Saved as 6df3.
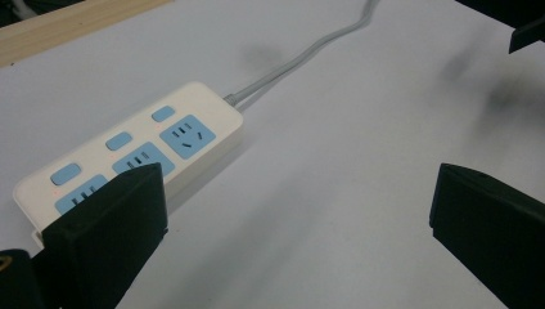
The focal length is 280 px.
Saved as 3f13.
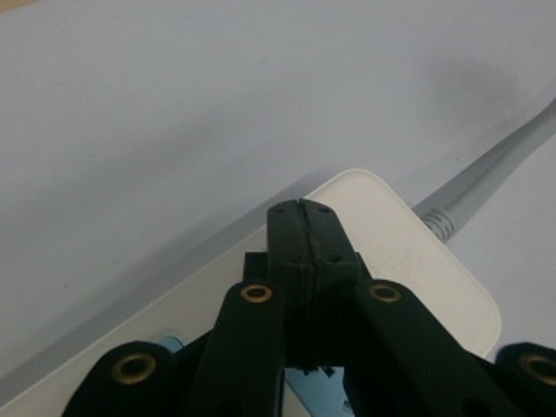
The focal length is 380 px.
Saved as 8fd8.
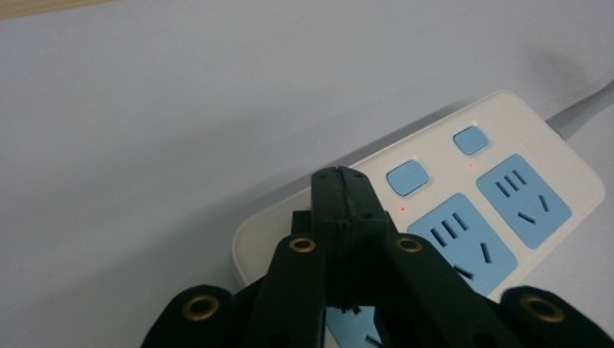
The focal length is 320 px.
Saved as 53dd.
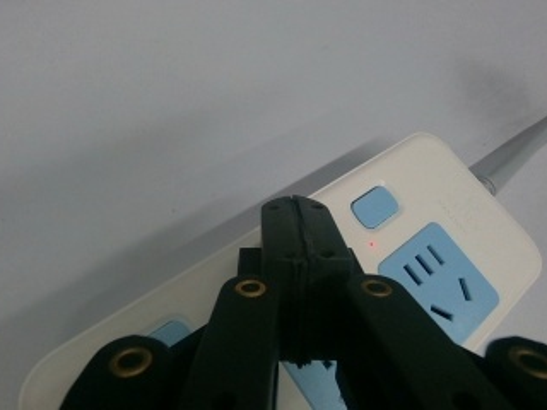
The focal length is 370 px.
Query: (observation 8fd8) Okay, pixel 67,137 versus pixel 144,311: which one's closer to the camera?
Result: pixel 144,311
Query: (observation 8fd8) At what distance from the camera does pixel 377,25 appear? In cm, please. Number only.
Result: 21.3
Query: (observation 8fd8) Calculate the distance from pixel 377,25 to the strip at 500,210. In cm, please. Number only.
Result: 14.7
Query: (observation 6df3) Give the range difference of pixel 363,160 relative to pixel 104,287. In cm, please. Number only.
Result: 22.0
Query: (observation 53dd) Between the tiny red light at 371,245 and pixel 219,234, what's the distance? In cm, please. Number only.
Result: 5.6
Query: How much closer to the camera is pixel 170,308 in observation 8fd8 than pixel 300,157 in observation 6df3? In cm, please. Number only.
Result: 21.6
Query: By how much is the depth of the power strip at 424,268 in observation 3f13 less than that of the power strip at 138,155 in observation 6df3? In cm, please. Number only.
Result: 9.6
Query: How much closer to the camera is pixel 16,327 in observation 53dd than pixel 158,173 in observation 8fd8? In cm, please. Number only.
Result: 2.7
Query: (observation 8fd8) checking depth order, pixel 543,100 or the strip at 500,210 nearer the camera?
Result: strip at 500,210
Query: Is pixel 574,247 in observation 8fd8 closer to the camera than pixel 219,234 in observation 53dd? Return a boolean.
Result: false
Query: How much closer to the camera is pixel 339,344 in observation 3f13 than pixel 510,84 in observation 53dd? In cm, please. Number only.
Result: 15.6
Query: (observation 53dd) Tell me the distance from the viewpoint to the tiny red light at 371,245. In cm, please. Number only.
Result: 12.4
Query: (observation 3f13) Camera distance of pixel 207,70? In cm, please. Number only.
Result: 17.2
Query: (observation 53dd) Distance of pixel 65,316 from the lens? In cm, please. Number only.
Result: 11.6
